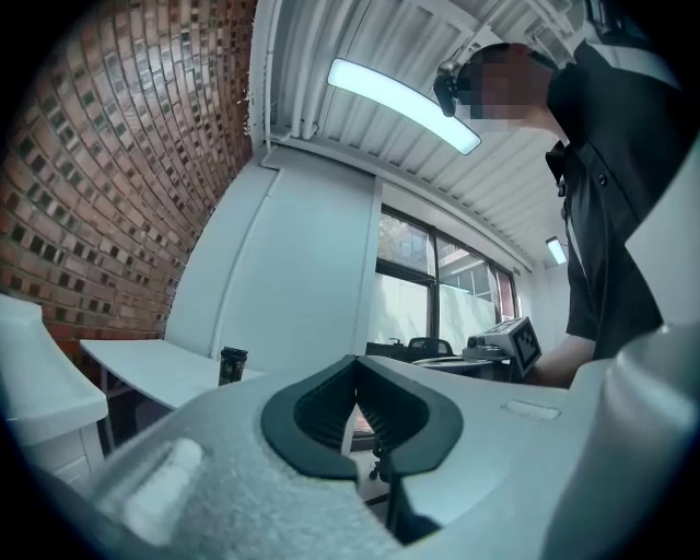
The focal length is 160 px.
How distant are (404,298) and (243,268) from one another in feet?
4.96

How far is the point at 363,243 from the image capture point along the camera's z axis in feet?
4.42

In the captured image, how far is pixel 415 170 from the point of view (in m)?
1.71

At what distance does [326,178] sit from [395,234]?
1.00 m

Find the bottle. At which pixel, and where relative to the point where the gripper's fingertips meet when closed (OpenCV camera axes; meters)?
(232, 364), offset (-0.378, 0.220, 0.301)

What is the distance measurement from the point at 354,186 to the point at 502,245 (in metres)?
2.68

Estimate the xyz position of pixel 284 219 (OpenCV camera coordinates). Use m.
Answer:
(-0.516, -0.446, 1.186)

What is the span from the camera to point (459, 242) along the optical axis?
2298 millimetres

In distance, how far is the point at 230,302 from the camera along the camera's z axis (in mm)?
908

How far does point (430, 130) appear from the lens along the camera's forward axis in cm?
92.5

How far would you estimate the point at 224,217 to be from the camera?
1033mm

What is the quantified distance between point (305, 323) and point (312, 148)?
1.67m

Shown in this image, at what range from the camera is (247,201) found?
1127 millimetres

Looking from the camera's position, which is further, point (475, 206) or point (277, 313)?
point (475, 206)

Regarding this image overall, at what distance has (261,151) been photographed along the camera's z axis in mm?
1304

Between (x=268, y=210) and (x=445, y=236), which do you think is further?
(x=445, y=236)

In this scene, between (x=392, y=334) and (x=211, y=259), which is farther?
(x=392, y=334)

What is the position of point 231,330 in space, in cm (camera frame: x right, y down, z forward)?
(-74.6, 33.6, 86.5)
